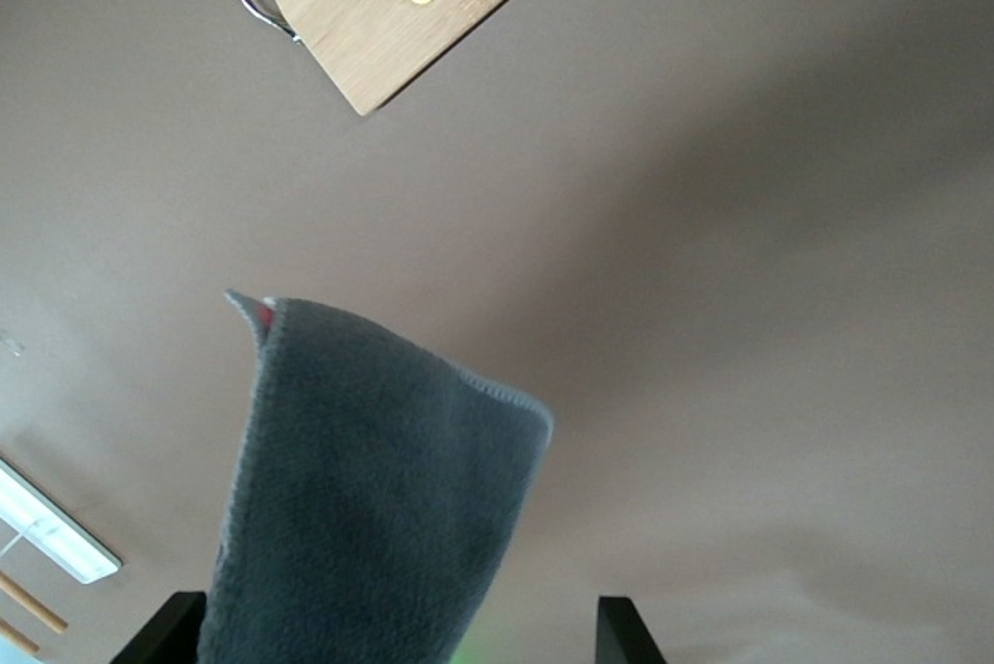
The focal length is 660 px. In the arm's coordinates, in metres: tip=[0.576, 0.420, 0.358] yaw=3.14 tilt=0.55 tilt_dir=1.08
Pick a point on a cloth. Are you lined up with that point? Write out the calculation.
Cloth: pixel (364, 538)
Going straight down, the gripper lands at: (413, 596)
Gap right in the picture ≈ -0.014 m
Gap up in the picture ≈ 0.013 m
Picture right, in the arm's axes = (cos(yaw), sin(yaw)) = (cos(3.14), sin(3.14)) = (-1.000, 0.002)
Picture up, in the arm's axes = (-sin(yaw), cos(yaw)) = (-0.002, -1.000)
Move = gap right × picture right + gap up × picture up = -0.014 × (-1.000, 0.002) + 0.013 × (-0.002, -1.000) = (0.014, -0.013) m
New position = tip + move = (0.576, 0.420) + (0.014, -0.013) = (0.590, 0.407) m
Distance to move = √(0.014² + (-0.013)²) = 0.019 m
Lined up (within 0.02 m)? 0.019 < 0.02, so yes
